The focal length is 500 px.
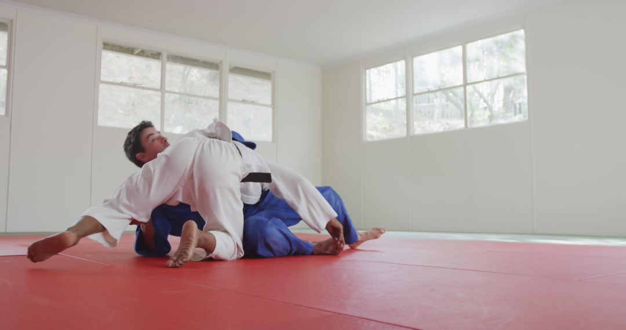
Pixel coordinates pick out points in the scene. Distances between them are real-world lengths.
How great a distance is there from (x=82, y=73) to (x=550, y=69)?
6371mm

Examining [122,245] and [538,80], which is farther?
[538,80]

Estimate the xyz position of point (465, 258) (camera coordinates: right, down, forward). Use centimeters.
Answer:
(81, 50, 265)

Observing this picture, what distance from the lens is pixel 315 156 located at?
379 inches

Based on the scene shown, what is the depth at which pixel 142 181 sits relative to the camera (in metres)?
2.16

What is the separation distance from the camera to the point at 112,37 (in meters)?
7.35

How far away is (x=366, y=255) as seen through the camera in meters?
2.77

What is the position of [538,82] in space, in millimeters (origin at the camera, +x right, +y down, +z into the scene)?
(2980, -1090, 6582)

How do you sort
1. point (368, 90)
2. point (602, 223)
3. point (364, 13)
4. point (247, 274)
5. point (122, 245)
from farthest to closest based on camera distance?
1. point (368, 90)
2. point (364, 13)
3. point (602, 223)
4. point (122, 245)
5. point (247, 274)

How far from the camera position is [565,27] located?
6383 millimetres

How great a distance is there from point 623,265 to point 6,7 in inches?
289

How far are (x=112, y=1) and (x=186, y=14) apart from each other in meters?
0.97

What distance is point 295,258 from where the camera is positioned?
255cm

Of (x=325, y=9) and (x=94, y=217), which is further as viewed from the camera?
(x=325, y=9)

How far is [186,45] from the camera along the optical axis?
26.5 feet

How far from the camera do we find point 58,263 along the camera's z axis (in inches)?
88.7

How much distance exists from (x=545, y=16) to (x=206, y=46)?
16.9 feet

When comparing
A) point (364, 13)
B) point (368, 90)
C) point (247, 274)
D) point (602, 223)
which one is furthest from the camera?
point (368, 90)

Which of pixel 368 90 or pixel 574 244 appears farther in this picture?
pixel 368 90

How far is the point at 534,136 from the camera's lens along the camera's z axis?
6.59m

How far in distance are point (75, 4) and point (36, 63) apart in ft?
3.15

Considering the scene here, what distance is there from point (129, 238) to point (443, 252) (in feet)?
11.5

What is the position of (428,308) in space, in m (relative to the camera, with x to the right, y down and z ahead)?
(0.29, 0.36, 1.24)
